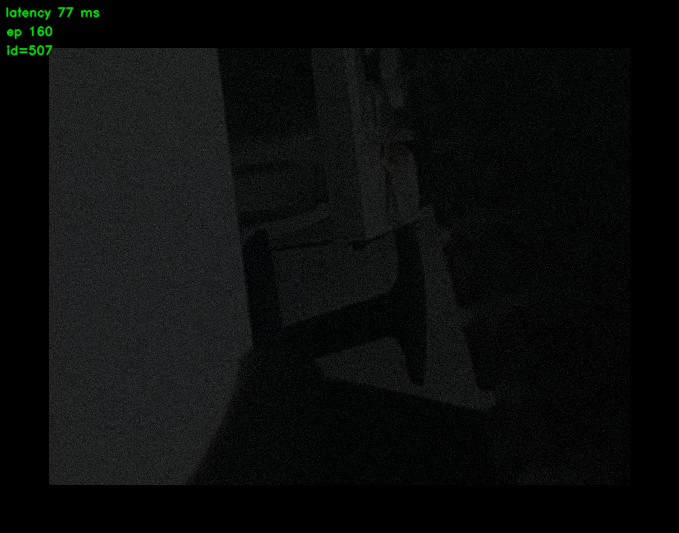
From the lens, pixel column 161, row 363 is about 639 millimetres away.
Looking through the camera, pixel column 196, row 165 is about 721 millimetres away.
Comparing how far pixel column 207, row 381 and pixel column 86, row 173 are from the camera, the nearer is pixel column 86, row 173.
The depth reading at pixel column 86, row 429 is 545 millimetres.
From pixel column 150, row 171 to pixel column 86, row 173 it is 83 millimetres.
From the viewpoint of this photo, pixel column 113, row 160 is 601 millimetres away.
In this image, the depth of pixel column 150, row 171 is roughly 649 millimetres.
